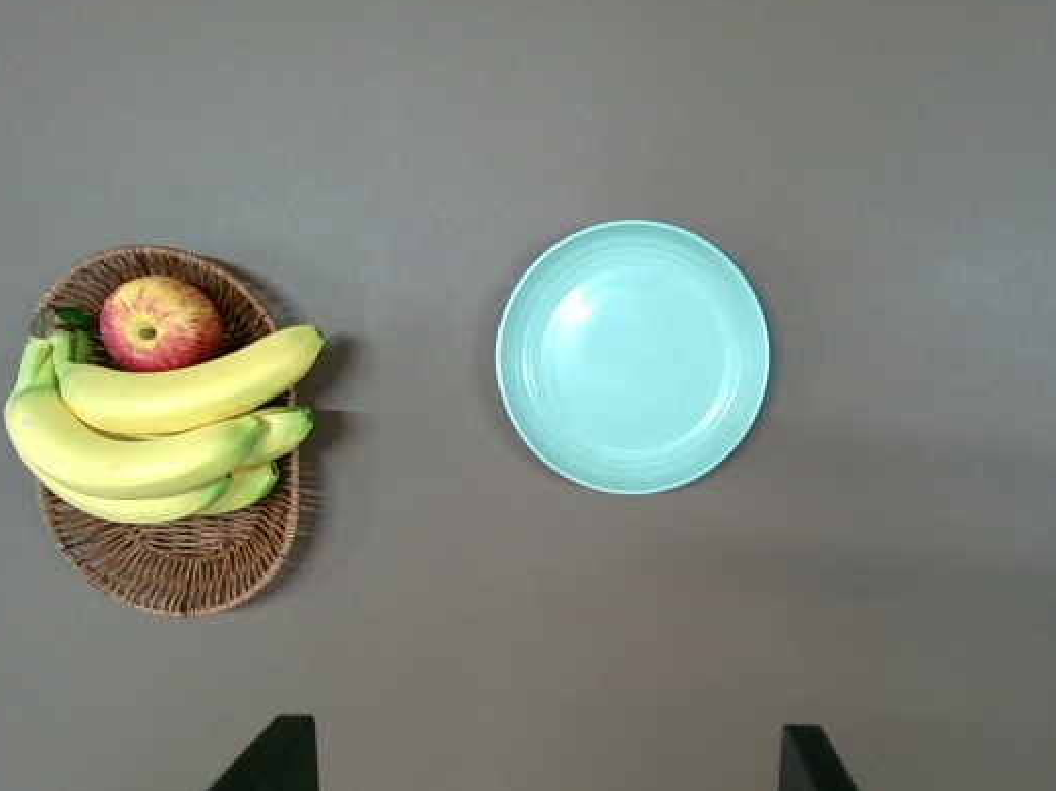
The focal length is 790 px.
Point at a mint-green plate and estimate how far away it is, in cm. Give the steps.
Location: (633, 356)
Endpoints: (495, 357), (770, 357)
Apparent size = 770 - 495 = 275 px
Actual size ~ 20.0 cm
Distance = focal length * actual size / apparent size = 790 * 20.0 / 275 = 57.5 cm
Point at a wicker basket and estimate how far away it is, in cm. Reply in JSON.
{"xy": [176, 564], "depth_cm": 62.9}
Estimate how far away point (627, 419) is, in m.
0.599
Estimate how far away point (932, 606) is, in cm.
62.5
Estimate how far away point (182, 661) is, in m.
0.658
